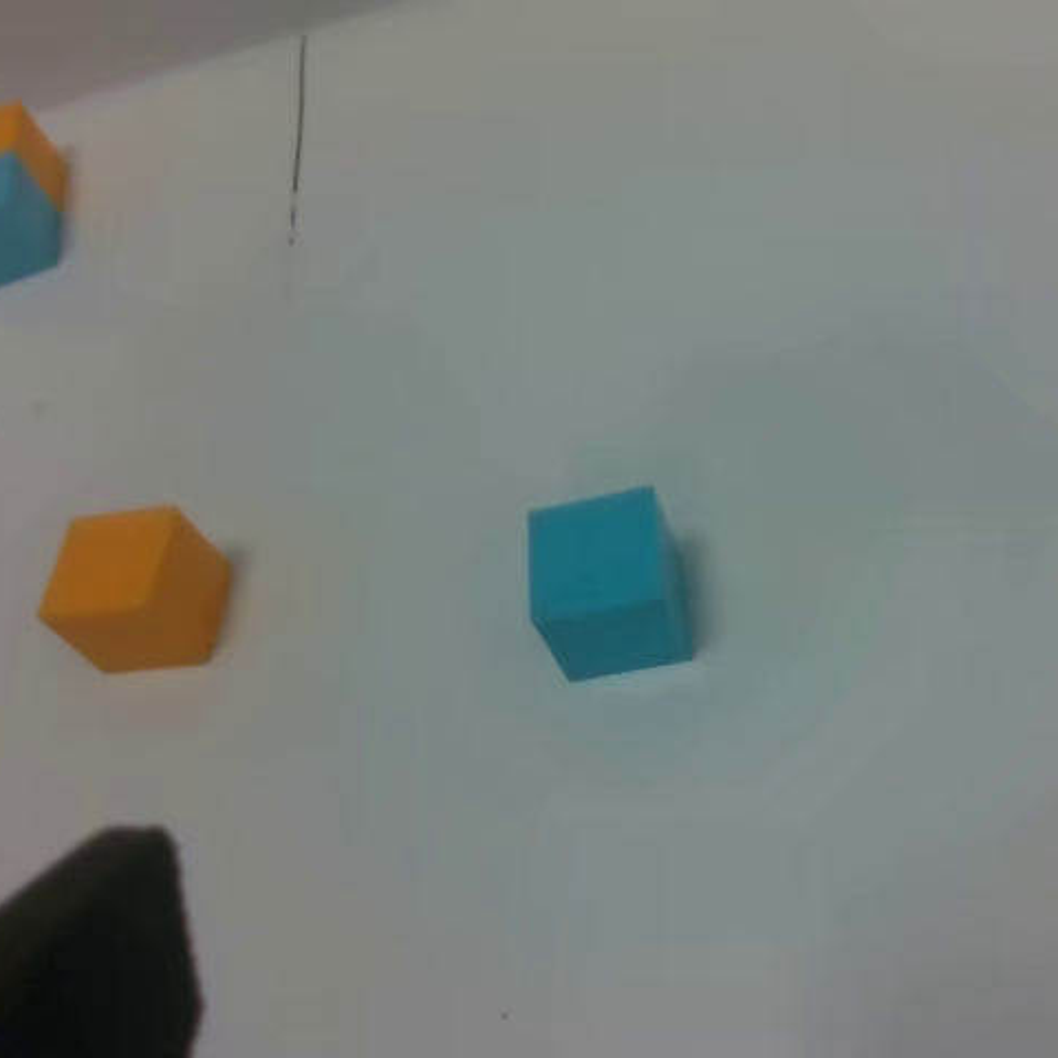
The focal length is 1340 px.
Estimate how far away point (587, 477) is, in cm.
44.5
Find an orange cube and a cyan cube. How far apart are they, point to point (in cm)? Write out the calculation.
Orange cube: at (133, 587), depth ≈ 41.7 cm
Cyan cube: at (611, 578), depth ≈ 36.6 cm
Offset in the image plane ≈ 14.8 cm
Depth offset = 41.7 − 36.6 = 5.1 cm
Straight-line distance = √(offset in the image plane² + depth offset²) = √(14.8² + 5.1²) = 15.7 cm
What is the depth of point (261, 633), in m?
0.44
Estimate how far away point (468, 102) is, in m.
0.57
